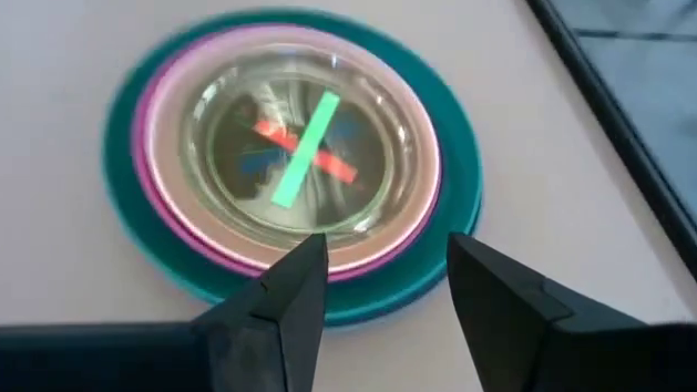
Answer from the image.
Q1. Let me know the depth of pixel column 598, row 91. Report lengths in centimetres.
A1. Roughly 38.8 cm from the viewpoint.

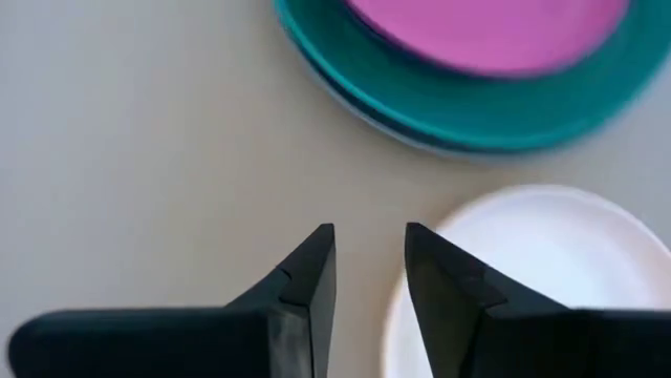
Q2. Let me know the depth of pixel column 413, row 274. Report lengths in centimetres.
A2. Roughly 9.5 cm from the viewpoint.

